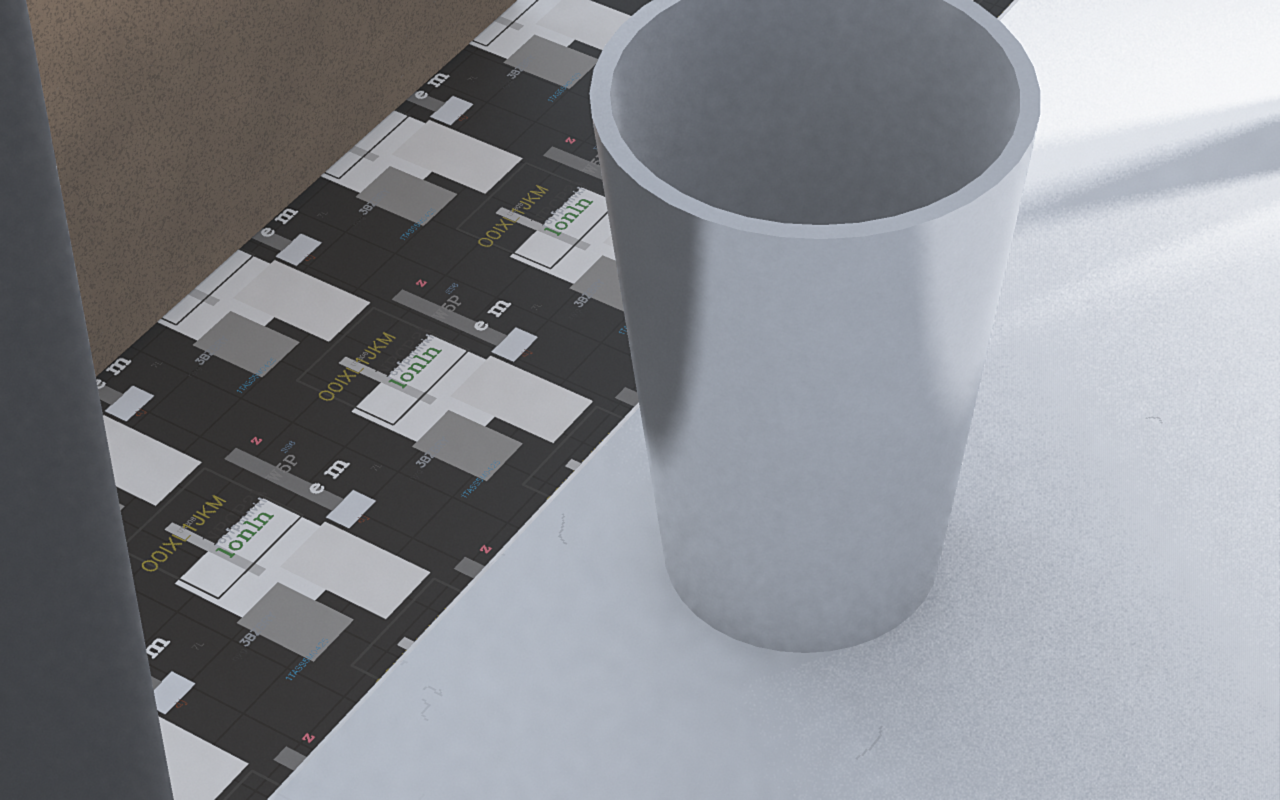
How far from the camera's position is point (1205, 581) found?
0.527 metres

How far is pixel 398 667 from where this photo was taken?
0.516 metres

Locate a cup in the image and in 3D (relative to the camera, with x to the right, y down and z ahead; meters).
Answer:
(805, 326), at (0.024, -0.011, 0.456)

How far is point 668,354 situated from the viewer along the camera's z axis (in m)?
0.475

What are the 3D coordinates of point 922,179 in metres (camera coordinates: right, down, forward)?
(0.045, -0.035, 0.502)

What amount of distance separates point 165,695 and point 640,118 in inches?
51.53

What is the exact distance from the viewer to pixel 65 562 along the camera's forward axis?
0.279 m

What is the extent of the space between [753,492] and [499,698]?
0.058 meters

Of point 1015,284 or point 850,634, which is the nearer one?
point 850,634

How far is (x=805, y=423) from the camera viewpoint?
1.550ft

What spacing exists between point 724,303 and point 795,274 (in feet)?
0.046

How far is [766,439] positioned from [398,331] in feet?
4.913

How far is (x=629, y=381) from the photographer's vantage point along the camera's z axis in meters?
1.928

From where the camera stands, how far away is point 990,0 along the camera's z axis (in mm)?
2203

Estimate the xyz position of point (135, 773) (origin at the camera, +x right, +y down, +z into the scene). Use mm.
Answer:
(-49, 36, 303)

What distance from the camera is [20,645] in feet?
0.922

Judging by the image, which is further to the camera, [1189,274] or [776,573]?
[1189,274]

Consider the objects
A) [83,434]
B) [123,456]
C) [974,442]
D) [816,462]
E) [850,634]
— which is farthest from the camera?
[123,456]
